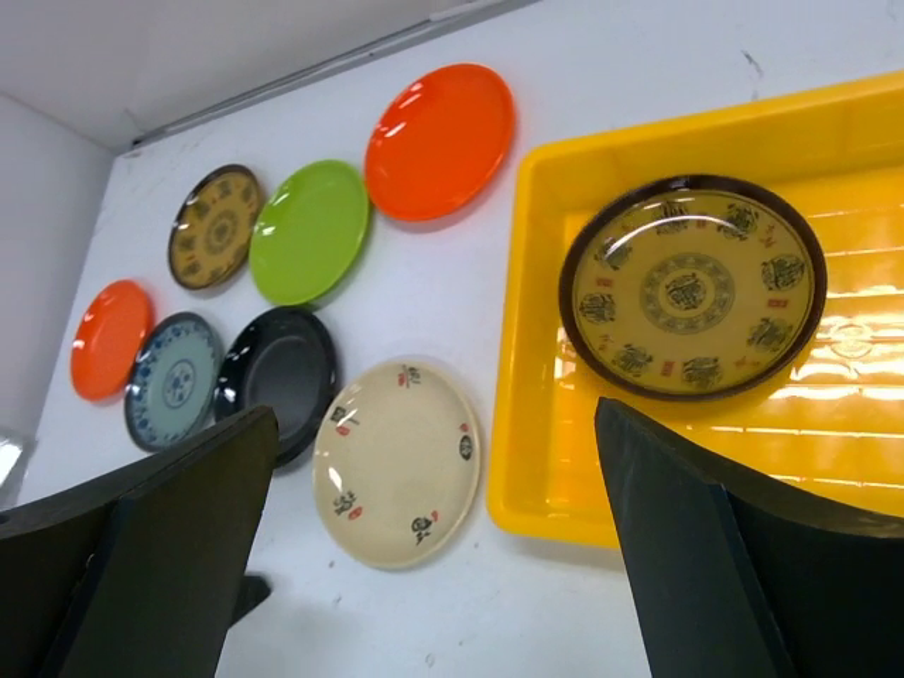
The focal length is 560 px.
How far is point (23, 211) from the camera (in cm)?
76.0
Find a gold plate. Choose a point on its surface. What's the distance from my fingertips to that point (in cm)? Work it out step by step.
Where the fingertips would meet: pixel (434, 415), depth ~ 14.9 cm
Gold plate: pixel (692, 283), depth ~ 34.8 cm
Ahead = object depth - fingertip depth = 34.8 - 14.9 = 19.9 cm
Right of the fingertips ~ 15.4 cm
Down from the fingertips ~ -5.7 cm
Total distance = sqrt(ahead**2 + right**2 + down**2) = sqrt(19.9**2 + 15.4**2 + (-5.7)**2) = 25.8 cm
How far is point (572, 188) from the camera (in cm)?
38.2
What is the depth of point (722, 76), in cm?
38.3
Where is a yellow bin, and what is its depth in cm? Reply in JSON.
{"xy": [821, 427], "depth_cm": 29.9}
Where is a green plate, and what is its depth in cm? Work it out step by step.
Location: (312, 225)
Edges: (258, 285), (361, 181)
Size in the image = sqrt((361 - 258)**2 + (285 - 181)**2) = 146 px
Actual size ~ 14.5 cm
Distance = focal length * actual size / size in the image = 560 * 14.5 / 146 = 55.6 cm
